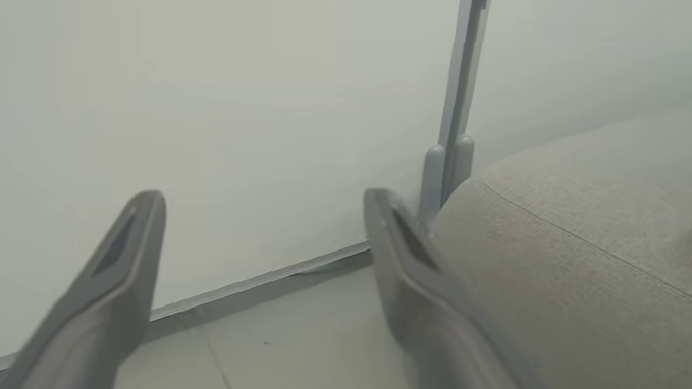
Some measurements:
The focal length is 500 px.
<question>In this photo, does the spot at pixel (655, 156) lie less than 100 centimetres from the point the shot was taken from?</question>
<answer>Yes.</answer>
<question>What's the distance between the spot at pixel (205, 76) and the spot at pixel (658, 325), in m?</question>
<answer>0.528 metres.</answer>
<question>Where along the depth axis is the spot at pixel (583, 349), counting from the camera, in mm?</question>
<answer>484 millimetres.</answer>
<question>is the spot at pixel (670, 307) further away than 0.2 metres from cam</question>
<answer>Yes.</answer>
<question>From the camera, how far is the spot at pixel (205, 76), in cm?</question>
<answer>61.1 centimetres.</answer>
